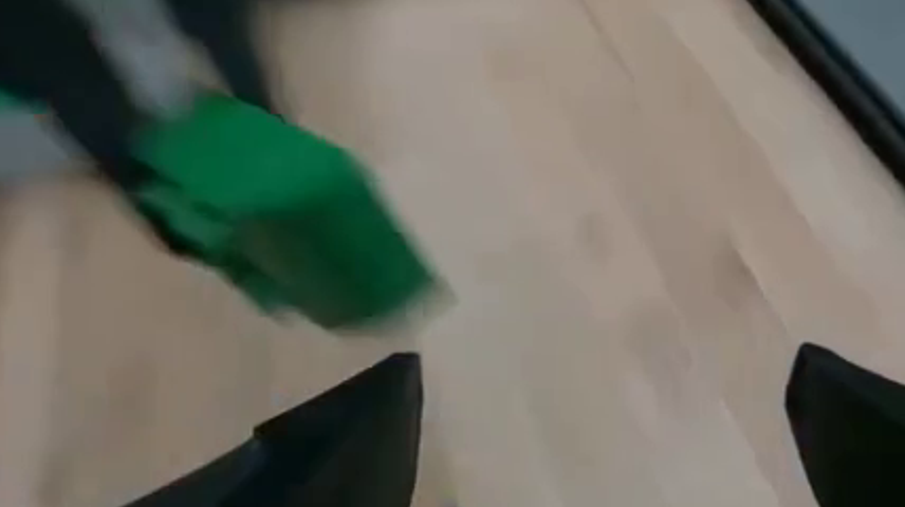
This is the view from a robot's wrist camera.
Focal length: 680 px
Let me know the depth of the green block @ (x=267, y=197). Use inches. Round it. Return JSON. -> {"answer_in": 4}
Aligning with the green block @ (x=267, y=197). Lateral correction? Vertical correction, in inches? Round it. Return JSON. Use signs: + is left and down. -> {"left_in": 2, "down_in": -1}
